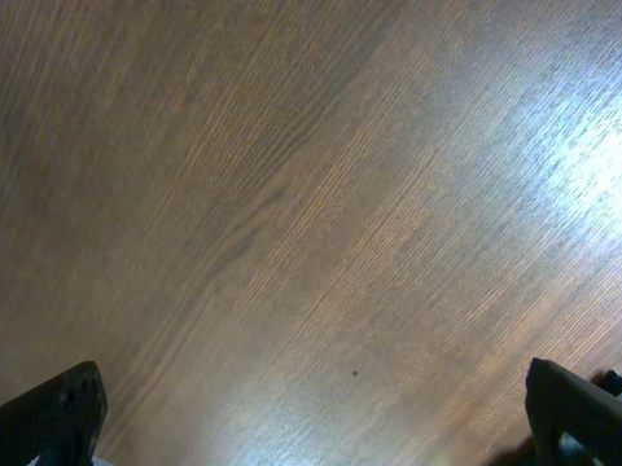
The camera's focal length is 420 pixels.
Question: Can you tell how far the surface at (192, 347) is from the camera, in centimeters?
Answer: Around 35.4 centimeters.

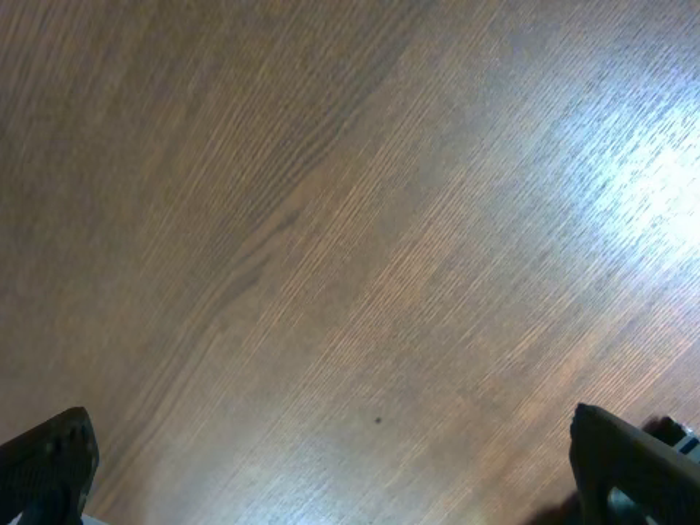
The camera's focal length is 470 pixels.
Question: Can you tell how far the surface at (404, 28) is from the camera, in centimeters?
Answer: Around 27.2 centimeters.

